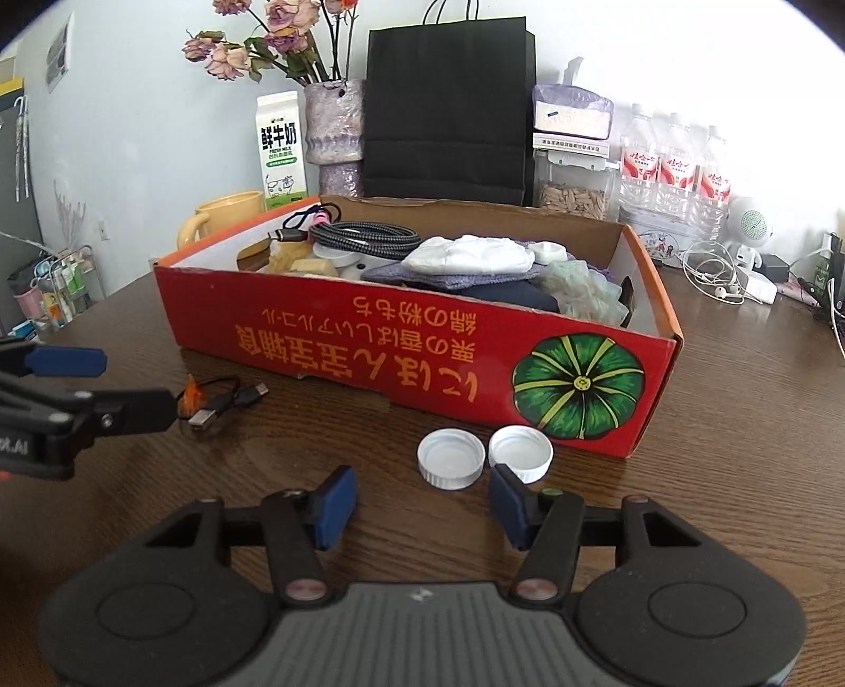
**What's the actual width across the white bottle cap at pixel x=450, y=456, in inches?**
1.1

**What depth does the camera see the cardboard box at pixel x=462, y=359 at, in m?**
0.178

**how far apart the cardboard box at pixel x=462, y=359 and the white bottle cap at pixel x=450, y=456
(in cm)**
4.4

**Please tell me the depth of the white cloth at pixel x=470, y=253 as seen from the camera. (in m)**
0.200

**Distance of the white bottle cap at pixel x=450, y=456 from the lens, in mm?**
175

